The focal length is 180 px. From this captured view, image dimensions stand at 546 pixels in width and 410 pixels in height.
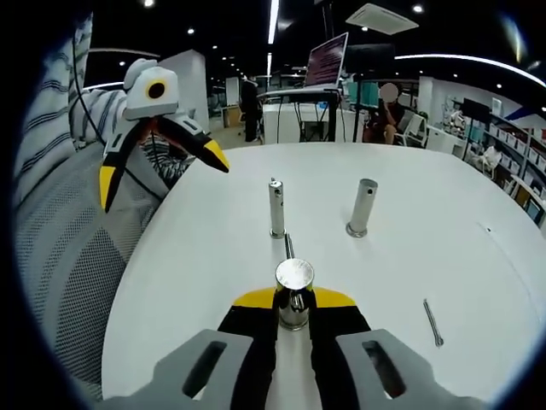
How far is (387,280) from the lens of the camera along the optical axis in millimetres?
143

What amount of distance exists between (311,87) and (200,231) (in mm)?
753

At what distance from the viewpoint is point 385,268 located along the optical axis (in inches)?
6.09

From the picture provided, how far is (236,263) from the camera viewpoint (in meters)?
0.169

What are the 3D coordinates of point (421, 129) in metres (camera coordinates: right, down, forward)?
(2.463, -1.438, 2.346)

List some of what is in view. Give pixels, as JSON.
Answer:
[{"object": "loose cotter pin", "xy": [432, 323]}]

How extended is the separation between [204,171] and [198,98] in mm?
4298

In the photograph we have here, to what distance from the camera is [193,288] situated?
0.141 m

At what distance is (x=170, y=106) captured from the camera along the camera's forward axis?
0.175 m

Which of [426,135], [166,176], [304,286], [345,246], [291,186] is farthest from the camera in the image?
[426,135]

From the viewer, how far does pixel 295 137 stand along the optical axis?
6.003 ft

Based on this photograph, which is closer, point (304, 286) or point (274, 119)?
point (304, 286)

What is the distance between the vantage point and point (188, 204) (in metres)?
0.260

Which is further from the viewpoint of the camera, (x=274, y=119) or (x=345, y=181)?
(x=274, y=119)

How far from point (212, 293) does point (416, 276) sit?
200mm

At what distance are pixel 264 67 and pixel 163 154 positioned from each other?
5245 mm

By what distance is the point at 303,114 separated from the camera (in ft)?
5.792

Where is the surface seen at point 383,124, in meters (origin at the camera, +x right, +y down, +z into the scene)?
(1.169, -1.004, 1.748)
